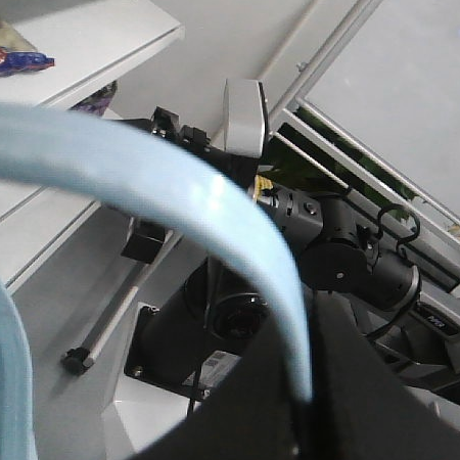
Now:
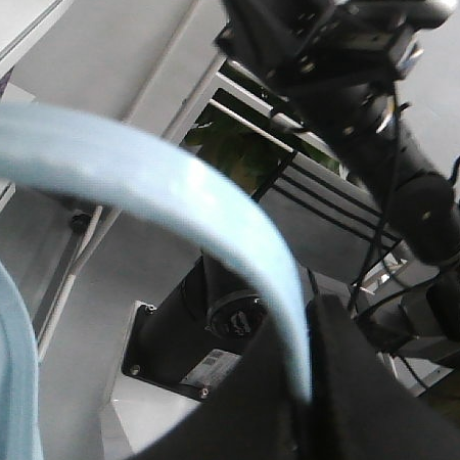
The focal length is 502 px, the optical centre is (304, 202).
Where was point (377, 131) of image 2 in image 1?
moved
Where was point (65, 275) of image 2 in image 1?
[130, 289]
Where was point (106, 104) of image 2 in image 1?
hidden
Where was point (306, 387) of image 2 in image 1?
on the gripper
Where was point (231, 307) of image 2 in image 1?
moved
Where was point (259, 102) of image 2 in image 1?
[319, 140]
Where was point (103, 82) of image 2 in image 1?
[187, 116]
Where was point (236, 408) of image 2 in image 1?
on the gripper
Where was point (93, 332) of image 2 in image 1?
hidden
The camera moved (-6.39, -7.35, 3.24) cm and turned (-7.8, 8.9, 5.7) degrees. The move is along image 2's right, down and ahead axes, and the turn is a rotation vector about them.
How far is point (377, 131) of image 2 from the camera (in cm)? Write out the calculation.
In image 1: it moved, so can't triangulate
Depth ~ 34.8 cm
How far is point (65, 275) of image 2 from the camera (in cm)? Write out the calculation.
In image 1: (130, 289)
Lens distortion: small
With the camera's turn undone = (130, 289) rotated by (7.8, -8.9, -5.7) degrees = (48, 245)
Parallax in y = 245 - 275 = -30 px
Pixels from centre = 245 - 202 = 43 px
Depth = (focal length * move down - pixels from centre * move ahead) / parallax = (502 * (-7.35) - 43 * 3.24) / (-30) = (-3689.7 - 139.32) / (-30) = -3829.02 / (-30) = 127.6 cm
